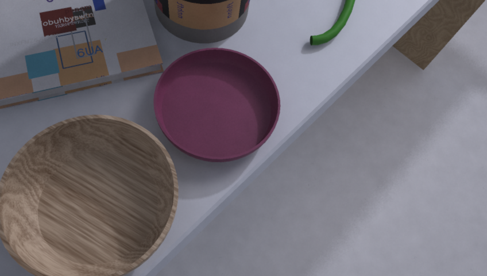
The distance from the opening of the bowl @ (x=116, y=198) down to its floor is 0.9 inches.
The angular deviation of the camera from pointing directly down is 25°.
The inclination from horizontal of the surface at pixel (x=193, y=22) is 90°.
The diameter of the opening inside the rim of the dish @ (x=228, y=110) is 2.9 inches.
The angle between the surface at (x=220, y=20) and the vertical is 0°.
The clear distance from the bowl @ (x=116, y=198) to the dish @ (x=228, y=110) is 0.4 inches.
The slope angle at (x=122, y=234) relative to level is 0°.
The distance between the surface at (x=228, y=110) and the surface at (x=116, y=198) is 3.4 inches.
